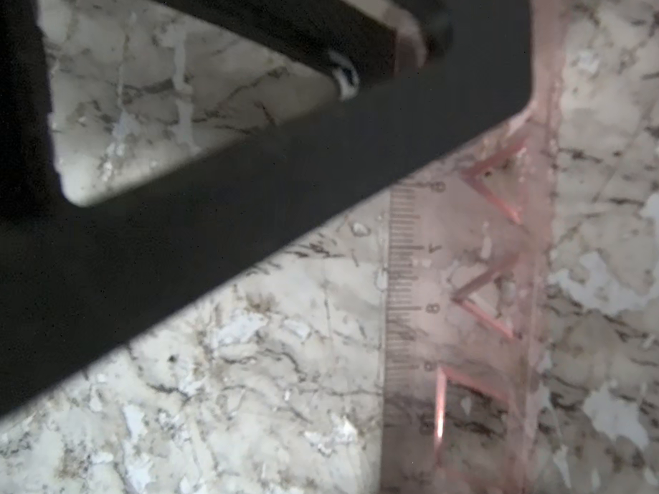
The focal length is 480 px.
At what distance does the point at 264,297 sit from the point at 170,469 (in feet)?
0.17

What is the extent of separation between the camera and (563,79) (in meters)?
0.08

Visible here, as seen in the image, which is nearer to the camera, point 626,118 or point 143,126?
point 626,118

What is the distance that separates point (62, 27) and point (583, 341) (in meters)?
0.14

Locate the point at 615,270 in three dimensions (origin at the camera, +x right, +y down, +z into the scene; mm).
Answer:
(53, 4, 80)

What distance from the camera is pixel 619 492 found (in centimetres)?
8.2

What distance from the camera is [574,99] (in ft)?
0.27

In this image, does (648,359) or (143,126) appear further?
(143,126)

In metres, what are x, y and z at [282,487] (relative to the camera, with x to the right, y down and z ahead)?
(-0.010, 0.053, 0.116)

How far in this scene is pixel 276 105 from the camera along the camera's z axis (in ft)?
0.36

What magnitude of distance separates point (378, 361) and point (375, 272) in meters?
0.02

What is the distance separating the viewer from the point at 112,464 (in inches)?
5.45

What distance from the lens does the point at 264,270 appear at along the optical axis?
0.11 m

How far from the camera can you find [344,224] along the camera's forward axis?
10.4 cm

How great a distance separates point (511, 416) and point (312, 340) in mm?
45

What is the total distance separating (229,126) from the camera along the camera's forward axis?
0.375 ft

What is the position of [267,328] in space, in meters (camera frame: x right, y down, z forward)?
(-0.013, 0.017, 0.114)

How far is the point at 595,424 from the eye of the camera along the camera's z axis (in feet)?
0.27

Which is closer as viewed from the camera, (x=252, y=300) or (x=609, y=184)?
(x=609, y=184)

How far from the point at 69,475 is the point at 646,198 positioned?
157 mm

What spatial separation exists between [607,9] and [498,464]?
83 millimetres
